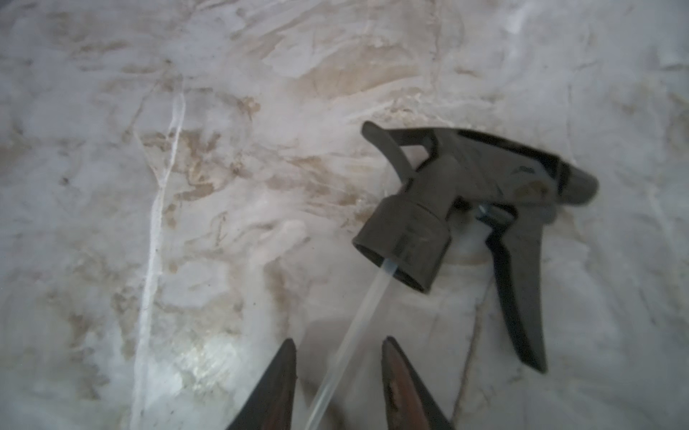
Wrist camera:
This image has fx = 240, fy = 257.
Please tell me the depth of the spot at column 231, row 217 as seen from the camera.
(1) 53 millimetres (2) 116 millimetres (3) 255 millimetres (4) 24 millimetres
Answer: 2
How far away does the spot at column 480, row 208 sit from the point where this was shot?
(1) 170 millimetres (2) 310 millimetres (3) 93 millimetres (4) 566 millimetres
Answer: 3
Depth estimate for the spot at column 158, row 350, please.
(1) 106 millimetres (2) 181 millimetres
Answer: 1
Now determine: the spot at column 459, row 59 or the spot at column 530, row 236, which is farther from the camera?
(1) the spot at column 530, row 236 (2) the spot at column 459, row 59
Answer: 2
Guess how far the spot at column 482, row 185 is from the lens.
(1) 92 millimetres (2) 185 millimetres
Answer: 1
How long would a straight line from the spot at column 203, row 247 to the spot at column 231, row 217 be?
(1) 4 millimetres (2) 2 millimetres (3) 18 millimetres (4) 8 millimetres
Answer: 3
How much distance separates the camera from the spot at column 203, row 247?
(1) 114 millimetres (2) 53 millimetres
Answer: 1
